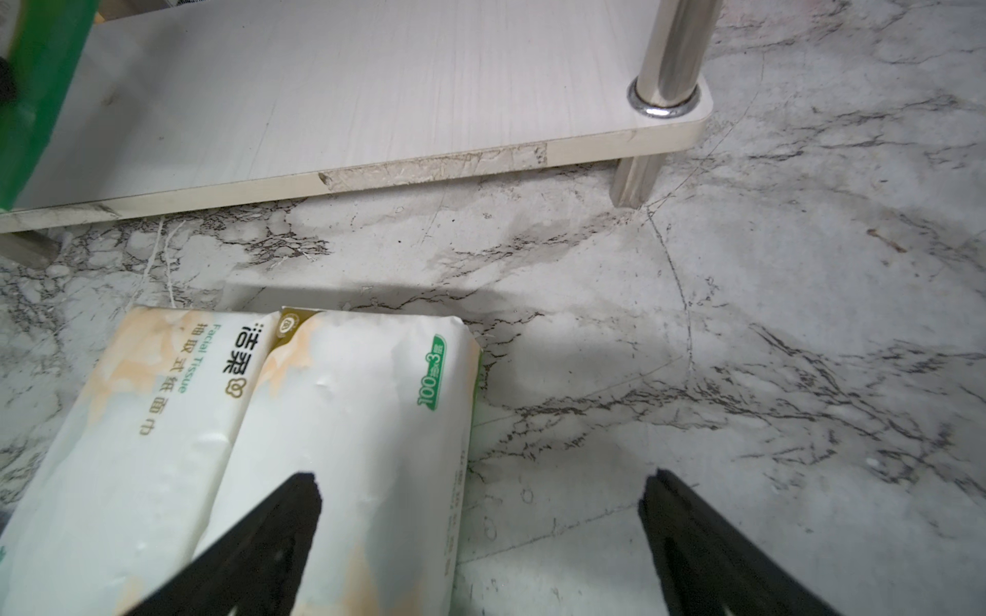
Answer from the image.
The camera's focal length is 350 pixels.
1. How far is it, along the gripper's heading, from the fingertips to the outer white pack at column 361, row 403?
3.9 cm
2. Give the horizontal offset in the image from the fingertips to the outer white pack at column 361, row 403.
Left 4.7 cm
